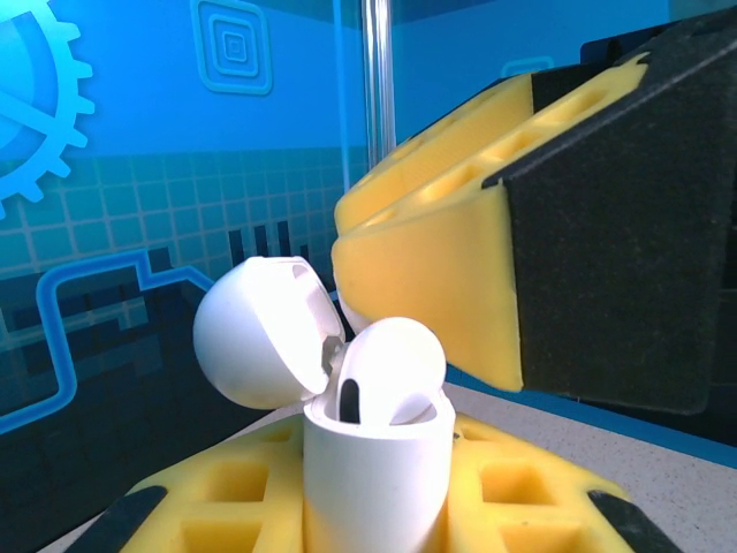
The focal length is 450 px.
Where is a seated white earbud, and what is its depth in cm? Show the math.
Location: (393, 371)
Endpoints: (342, 364), (443, 381)
Span in the image = sqrt((443 - 342)**2 + (381 - 364)**2) = 102 px
Physical span ~ 1.5 cm
Distance = focal length * physical span / span in the image = 450 * 1.5 / 102 = 6.6 cm
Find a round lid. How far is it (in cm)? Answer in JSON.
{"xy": [267, 322], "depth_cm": 5.4}
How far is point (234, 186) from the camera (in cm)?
61.4
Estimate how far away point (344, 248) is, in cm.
8.5
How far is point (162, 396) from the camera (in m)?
0.569
